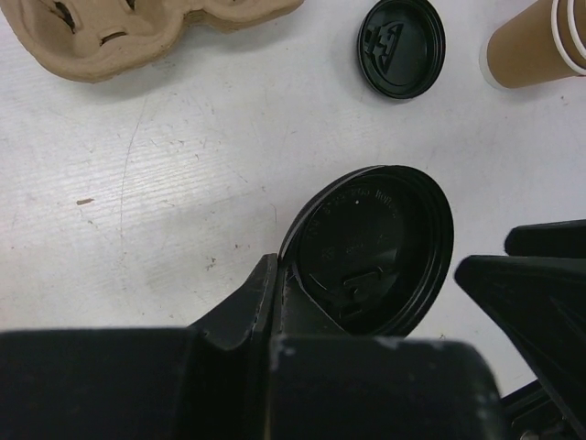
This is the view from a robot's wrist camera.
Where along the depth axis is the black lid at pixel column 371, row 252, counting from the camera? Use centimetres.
17.0
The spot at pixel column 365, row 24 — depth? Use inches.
12.6
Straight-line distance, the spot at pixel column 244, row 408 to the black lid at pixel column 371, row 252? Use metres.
0.120
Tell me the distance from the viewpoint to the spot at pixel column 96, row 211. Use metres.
0.289
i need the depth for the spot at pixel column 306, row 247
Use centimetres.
15.5
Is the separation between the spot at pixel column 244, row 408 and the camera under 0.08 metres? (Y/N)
Y.
